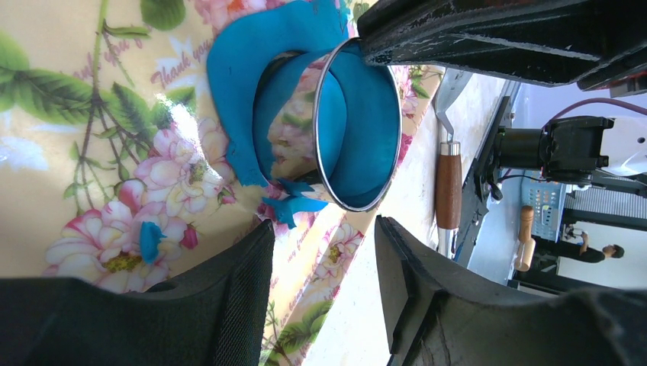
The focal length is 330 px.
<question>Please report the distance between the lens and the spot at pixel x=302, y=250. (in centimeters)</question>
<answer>17.4 centimeters.</answer>
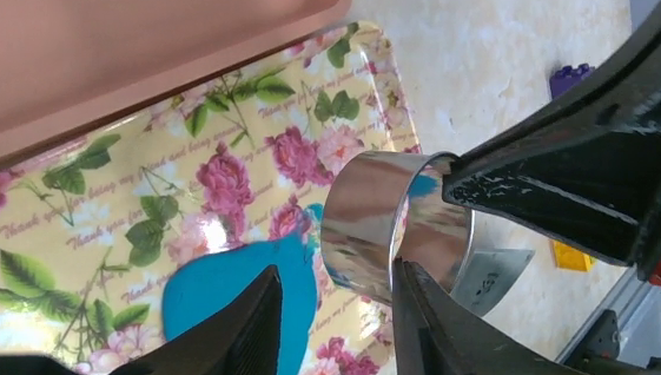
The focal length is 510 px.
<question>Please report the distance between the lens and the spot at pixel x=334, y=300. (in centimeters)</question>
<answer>33.1 centimeters.</answer>
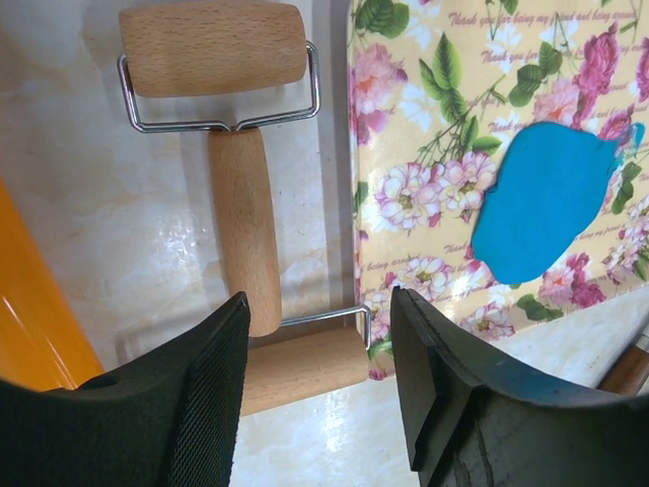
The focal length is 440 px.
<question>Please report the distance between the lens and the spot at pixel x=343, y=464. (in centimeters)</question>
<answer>30.3 centimeters.</answer>
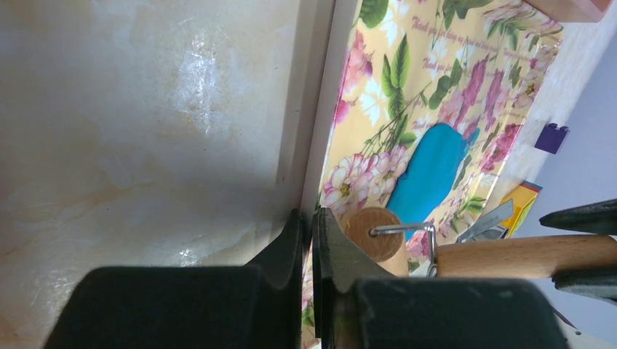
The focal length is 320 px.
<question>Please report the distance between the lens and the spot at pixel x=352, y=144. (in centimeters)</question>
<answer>15.4 centimeters.</answer>
